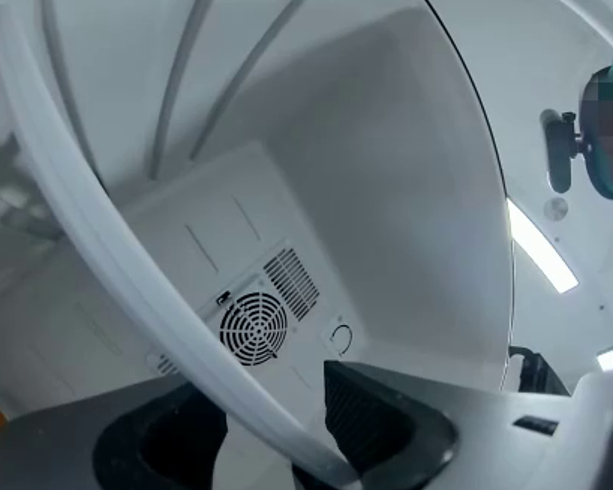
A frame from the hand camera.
**Question:** Is the spot at (370, 95) set back farther from the camera than the spot at (351, 262)? Yes or no?
**Answer:** No.

**Question:** I need to know which is nearer the camera, the spot at (367, 309) or the spot at (62, 255). Reply in plain English.
**Answer:** It's the spot at (62, 255).

**Question:** Tell me the distance between the camera and the spot at (396, 191). (in cm) Reply in plain English.
**Answer:** It's roughly 19.7 cm from the lens.

**Question:** Camera-to-spot at (381, 252) range in cm? Reply in plain English.
**Answer:** Looks like 25.1 cm.

